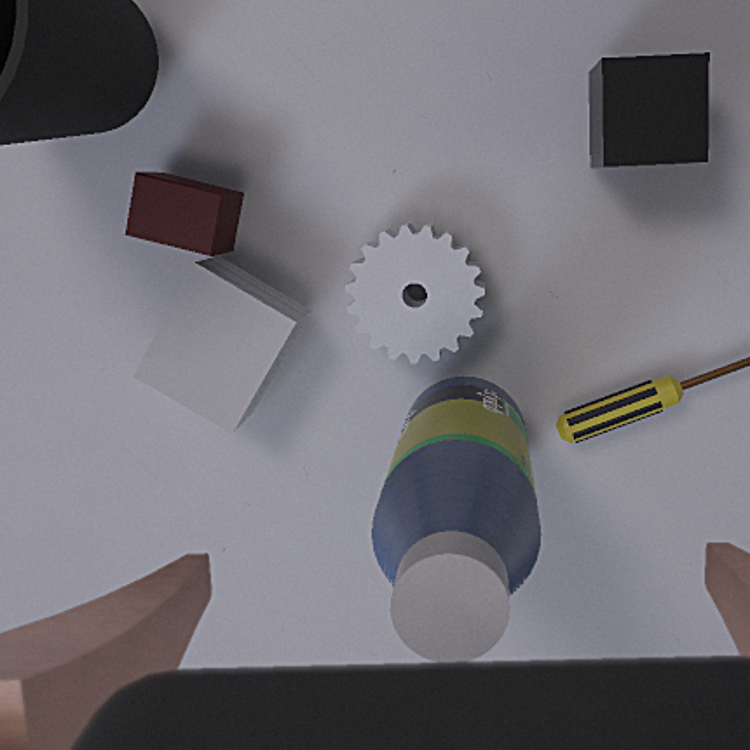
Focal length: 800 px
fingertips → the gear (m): 0.180
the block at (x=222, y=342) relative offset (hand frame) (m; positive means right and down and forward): [-0.088, -0.004, 0.172]
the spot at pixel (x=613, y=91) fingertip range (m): 0.191
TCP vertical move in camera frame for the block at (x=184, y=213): up
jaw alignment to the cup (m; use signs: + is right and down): [-0.110, -0.101]
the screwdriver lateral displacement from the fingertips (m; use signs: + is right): 0.073
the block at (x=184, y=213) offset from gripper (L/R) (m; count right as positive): -0.100
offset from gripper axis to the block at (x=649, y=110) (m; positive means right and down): [0.067, -0.088]
